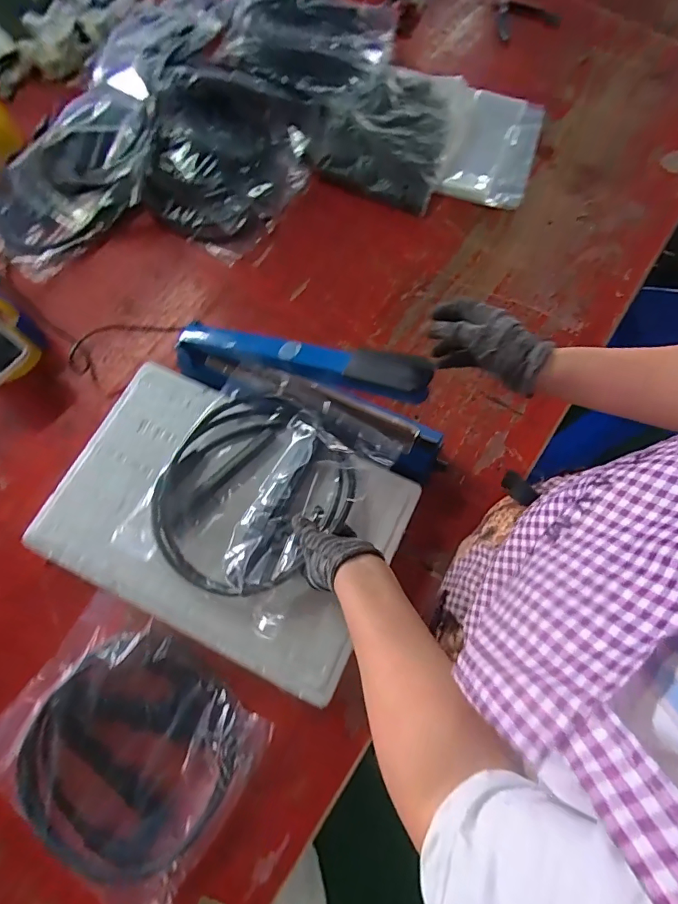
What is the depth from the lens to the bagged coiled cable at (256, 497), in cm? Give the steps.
Edges: (157, 474), (386, 472)
Real size across the view ≈ 28.4 cm
Apparent size = √((386 - 157)² + (474 - 472)²) = 229 px
Focal length ≈ 450 px
Depth = focal length × real size / apparent size = 450 × 28.4 / 229 = 55.8 cm
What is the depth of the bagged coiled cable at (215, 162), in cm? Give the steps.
Edges: (222, 69), (223, 257)
Real size across the view ≈ 31.9 cm
Apparent size = √((223 - 222)² + (257 - 69)²) = 188 px
Depth = focal length × real size / apparent size = 450 × 31.9 / 188 = 76.4 cm
